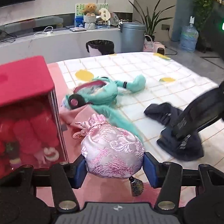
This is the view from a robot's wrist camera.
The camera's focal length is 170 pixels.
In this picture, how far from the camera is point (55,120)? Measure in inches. 6.7in
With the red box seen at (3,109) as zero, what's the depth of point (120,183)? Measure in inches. 2.3in
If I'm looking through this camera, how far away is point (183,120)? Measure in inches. 5.8in
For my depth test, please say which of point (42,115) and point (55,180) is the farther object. point (42,115)
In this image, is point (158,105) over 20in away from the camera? nope
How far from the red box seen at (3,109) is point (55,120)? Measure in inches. 2.2in
